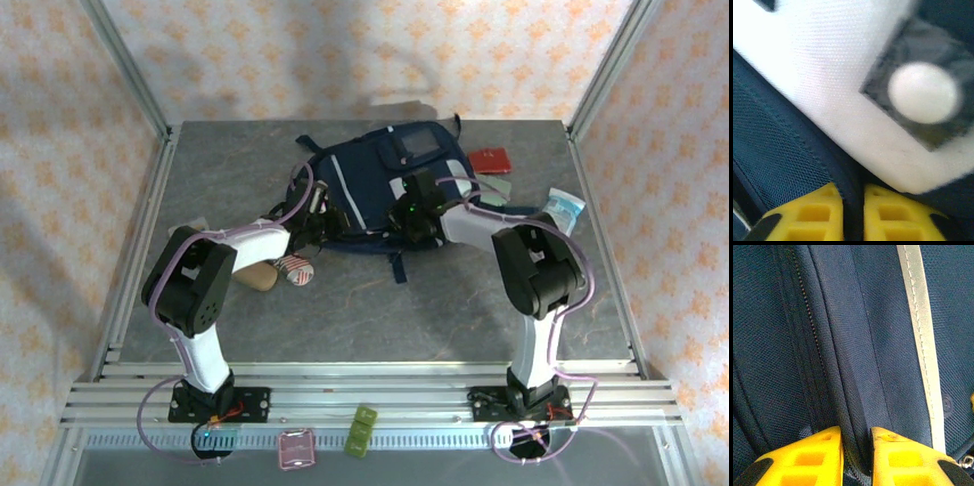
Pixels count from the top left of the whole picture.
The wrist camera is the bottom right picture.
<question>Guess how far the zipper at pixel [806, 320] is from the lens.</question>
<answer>8.3cm</answer>
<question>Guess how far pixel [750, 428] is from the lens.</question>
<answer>8.6cm</answer>
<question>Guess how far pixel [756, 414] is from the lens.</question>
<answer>8.7cm</answer>
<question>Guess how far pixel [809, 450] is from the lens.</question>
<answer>7.1cm</answer>
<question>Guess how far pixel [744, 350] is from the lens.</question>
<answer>8.6cm</answer>
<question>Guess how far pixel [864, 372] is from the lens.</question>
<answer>9.7cm</answer>
